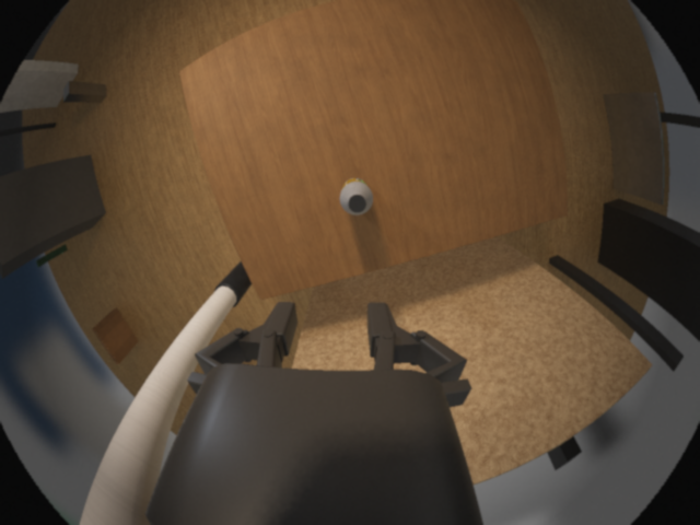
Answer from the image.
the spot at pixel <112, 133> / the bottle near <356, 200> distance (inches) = 84.6
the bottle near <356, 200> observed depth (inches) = 15.3
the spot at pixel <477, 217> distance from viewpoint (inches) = 23.5
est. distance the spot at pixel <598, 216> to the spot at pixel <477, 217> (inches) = 75.9
